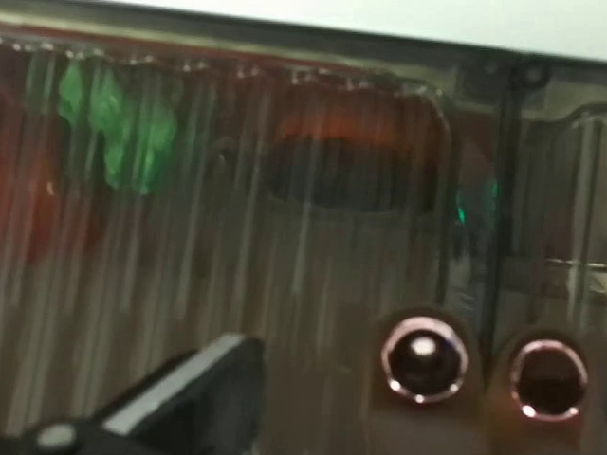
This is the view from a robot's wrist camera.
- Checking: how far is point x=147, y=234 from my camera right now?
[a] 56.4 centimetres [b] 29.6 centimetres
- [b] 29.6 centimetres
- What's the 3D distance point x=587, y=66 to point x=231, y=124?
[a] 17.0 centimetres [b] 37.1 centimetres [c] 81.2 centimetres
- [a] 17.0 centimetres
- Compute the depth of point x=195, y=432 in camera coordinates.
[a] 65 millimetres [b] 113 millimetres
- [b] 113 millimetres
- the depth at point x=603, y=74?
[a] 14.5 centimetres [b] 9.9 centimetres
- [a] 14.5 centimetres
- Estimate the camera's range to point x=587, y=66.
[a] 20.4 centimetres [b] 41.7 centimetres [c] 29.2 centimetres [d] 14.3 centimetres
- [d] 14.3 centimetres
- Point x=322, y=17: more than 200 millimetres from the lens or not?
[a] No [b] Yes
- [a] No
